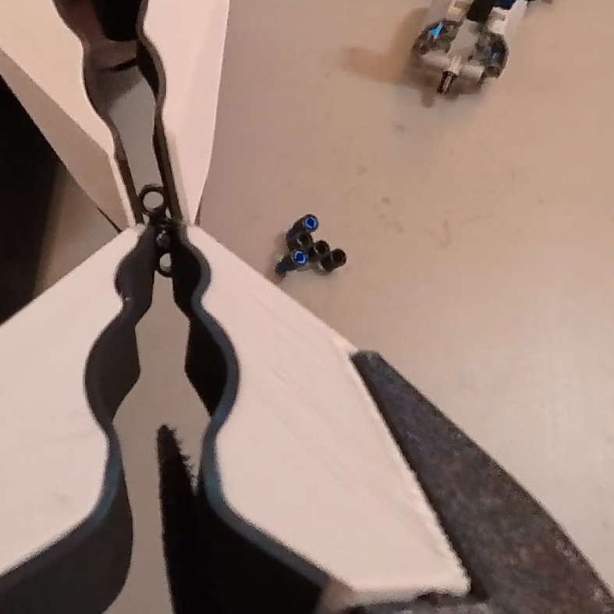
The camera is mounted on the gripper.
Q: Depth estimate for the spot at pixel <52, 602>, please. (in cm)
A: 6.5 centimetres
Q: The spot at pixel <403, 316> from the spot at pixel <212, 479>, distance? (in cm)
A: 19.7 centimetres
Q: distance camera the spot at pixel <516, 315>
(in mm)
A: 272 millimetres
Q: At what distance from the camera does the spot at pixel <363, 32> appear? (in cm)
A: 31.4 centimetres
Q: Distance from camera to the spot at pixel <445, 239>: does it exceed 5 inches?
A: Yes
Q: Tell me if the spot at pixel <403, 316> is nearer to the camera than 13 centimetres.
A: No
